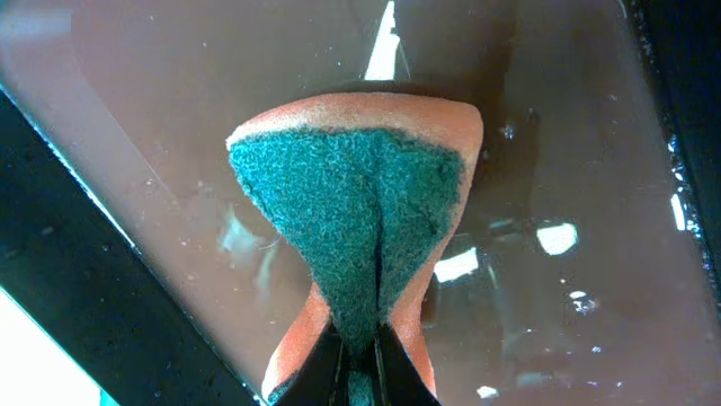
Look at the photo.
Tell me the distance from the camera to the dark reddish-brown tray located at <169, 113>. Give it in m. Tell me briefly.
It's roughly 0.117 metres from the lens.
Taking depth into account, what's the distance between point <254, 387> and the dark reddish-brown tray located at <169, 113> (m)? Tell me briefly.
~0.122 metres
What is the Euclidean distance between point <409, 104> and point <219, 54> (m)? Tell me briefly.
Around 0.060 metres, point to point.
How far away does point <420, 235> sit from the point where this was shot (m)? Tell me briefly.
The depth is 0.081 metres.
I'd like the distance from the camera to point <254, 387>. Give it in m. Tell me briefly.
0.164 metres, roughly.
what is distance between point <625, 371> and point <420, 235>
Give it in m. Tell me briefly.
They're about 0.099 metres apart.
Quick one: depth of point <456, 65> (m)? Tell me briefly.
I'd say 0.094 metres.
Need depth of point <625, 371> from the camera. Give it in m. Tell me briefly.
Roughly 0.121 metres from the viewpoint.
